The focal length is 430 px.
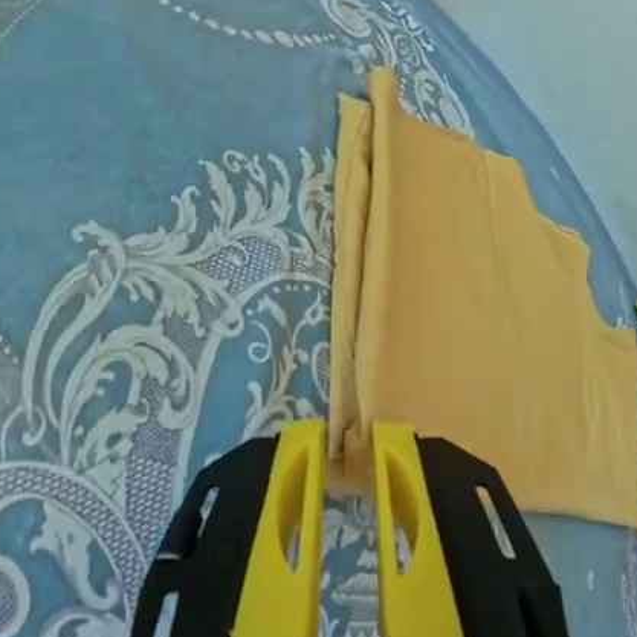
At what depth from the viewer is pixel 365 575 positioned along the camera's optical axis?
228mm

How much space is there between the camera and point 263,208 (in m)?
0.28

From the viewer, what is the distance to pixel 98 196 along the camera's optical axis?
21.5 centimetres

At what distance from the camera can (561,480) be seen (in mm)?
422

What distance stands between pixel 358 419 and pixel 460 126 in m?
0.48

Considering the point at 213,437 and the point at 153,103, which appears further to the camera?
the point at 153,103

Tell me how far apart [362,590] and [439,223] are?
318mm

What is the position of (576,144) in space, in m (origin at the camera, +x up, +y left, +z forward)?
(0.451, -0.588, 0.898)

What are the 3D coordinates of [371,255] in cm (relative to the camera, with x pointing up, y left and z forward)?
(4.3, -3.5, 29.4)

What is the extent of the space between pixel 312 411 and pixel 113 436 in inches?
4.52

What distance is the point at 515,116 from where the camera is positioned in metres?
0.76

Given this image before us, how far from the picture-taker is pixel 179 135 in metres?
0.26

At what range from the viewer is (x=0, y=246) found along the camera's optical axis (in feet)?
0.57

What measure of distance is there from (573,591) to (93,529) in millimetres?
535

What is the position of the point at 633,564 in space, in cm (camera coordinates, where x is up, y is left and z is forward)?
(-41.6, -59.0, 56.7)

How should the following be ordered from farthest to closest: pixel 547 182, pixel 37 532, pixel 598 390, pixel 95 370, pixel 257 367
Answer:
pixel 547 182
pixel 598 390
pixel 257 367
pixel 95 370
pixel 37 532

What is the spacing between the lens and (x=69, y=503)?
153mm

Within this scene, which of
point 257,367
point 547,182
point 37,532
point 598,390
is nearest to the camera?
point 37,532

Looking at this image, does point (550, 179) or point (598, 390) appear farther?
point (550, 179)

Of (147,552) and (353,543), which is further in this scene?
(353,543)

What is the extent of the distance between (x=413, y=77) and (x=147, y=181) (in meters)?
0.42

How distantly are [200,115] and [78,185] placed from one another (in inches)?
4.15

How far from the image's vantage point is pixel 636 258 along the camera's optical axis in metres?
1.11
